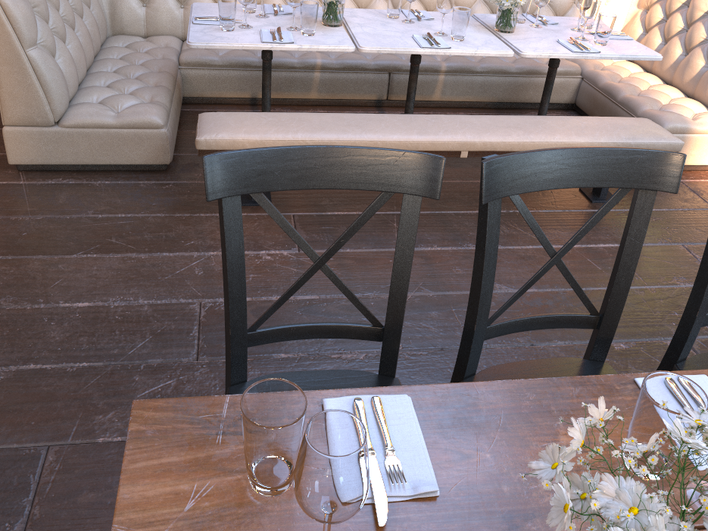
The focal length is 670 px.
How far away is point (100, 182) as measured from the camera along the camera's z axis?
322 centimetres

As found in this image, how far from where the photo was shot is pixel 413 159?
134 centimetres

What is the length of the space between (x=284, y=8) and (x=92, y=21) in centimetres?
117

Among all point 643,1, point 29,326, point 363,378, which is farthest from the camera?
point 643,1

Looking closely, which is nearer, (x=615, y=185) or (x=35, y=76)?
(x=615, y=185)

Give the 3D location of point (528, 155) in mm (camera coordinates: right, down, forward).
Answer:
(363, -228, 1384)

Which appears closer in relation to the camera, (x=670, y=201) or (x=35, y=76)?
(x=35, y=76)

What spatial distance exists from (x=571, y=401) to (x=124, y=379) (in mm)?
1476

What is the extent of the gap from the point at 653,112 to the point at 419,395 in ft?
10.6

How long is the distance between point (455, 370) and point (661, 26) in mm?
3827

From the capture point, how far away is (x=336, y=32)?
332 centimetres

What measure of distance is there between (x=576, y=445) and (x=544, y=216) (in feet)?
8.60

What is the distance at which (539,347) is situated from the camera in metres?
2.47

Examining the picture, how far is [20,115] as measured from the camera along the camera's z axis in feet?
10.0

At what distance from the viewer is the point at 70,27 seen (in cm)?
344

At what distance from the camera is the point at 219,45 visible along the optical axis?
119 inches

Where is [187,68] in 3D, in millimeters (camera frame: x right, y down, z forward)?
(-1016, -1199, 3991)

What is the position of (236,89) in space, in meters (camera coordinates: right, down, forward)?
(-0.73, -1.10, 4.10)

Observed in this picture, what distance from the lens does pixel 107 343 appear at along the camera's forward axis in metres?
2.29

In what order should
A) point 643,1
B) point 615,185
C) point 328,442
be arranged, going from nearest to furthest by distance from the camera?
point 328,442 → point 615,185 → point 643,1

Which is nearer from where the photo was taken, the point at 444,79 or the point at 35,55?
the point at 35,55

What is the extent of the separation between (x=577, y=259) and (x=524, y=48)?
1142 mm

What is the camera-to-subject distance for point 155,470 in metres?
1.02
